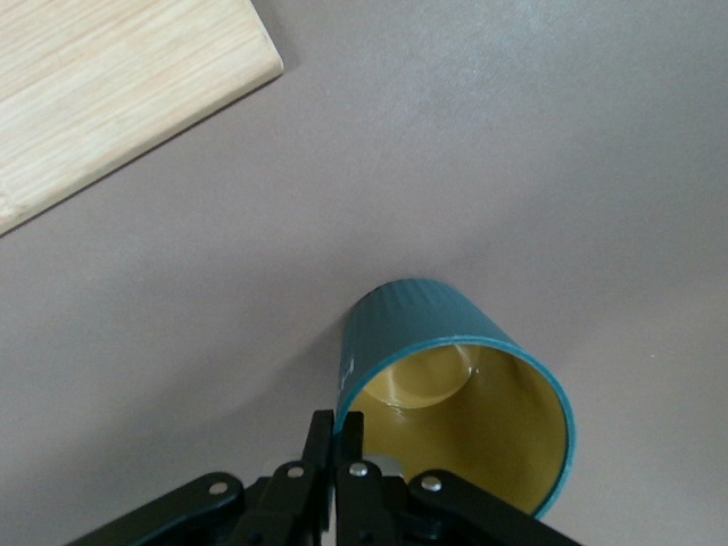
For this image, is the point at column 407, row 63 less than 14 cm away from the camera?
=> no
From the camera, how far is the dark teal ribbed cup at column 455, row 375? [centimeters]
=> 23.4
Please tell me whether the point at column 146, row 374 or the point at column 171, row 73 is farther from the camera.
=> point at column 146, row 374
